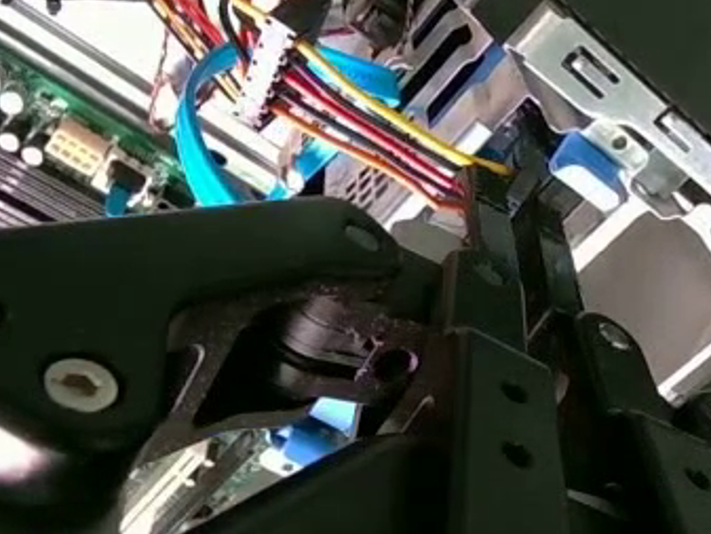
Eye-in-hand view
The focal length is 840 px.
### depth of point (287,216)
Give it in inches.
4.3

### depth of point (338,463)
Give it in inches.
3.3

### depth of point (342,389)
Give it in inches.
4.4

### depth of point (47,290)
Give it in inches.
3.1

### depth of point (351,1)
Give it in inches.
11.6

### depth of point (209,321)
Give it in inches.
3.6

